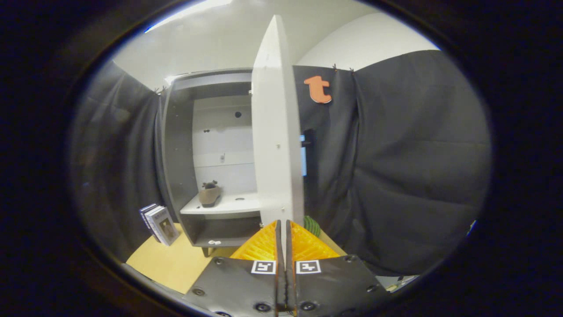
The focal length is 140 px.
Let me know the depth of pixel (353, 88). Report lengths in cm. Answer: 79.4 cm
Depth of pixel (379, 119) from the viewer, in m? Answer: 0.684 m
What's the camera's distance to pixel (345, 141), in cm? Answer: 84.8 cm
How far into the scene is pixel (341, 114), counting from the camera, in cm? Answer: 82.8 cm
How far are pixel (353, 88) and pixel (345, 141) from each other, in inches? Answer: 17.9 in
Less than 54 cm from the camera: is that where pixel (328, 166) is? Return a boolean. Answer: False
